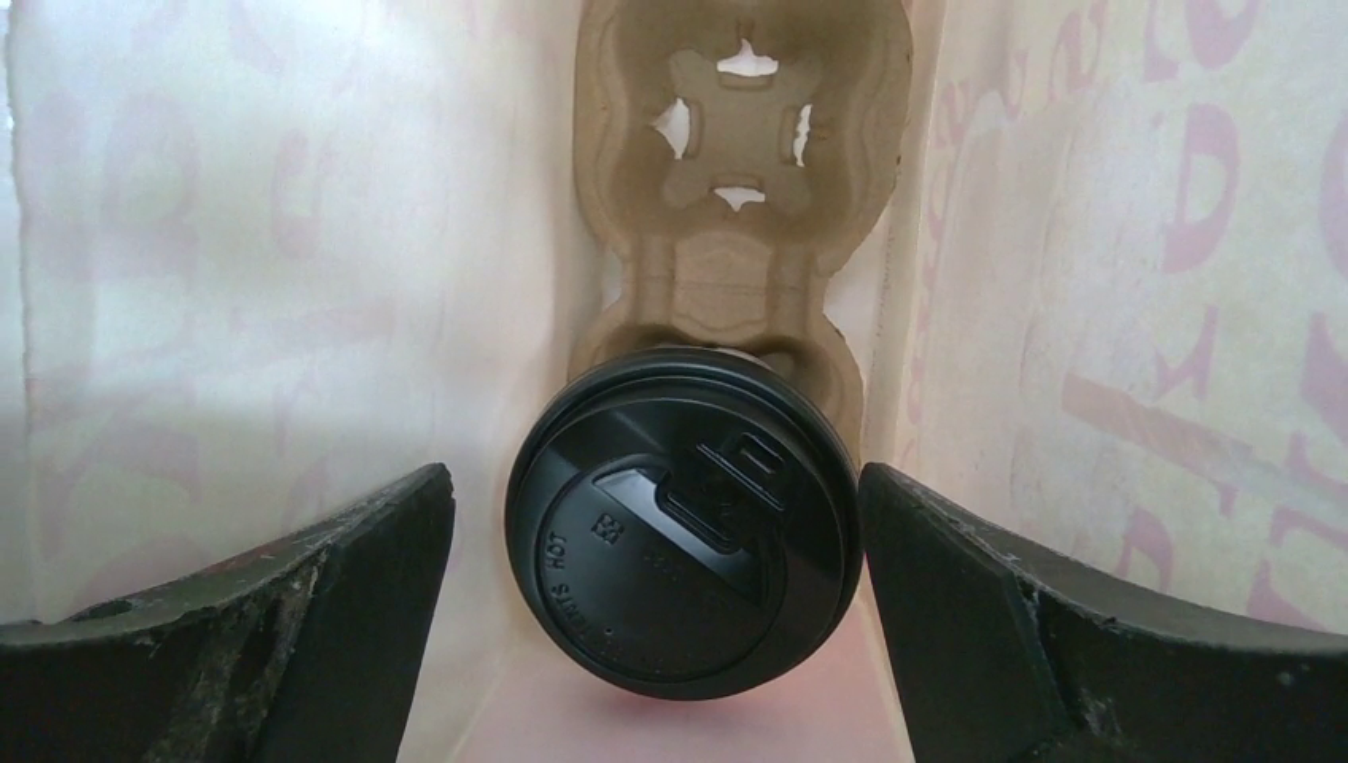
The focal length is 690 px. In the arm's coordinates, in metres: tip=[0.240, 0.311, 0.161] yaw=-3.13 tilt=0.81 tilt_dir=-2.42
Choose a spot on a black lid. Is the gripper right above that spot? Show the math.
Black lid: pixel (681, 499)
Spot straight below the gripper: (656, 480)
Offset right in the image ~ 0.000 m
Offset up in the image ~ -0.001 m
Image right, in the arm's axes = (cos(yaw), sin(yaw)) = (cos(-3.13), sin(-3.13)) = (-1.000, -0.012)
Image up, in the arm's axes = (-sin(yaw), cos(yaw)) = (0.012, -1.000)
Move = offset right * image right + offset up * image up = 0.000 * (-1.000, -0.012) + (-0.001) * (0.012, -1.000) = (0.000, 0.001) m
Target = tip + move = (0.240, 0.311) + (0.000, 0.001) = (0.240, 0.312) m
Distance to move = sqrt(0.000**2 + 0.001**2) = 0.001 m
Lined up (within 0.02 m)? 0.001 < 0.02, so yes
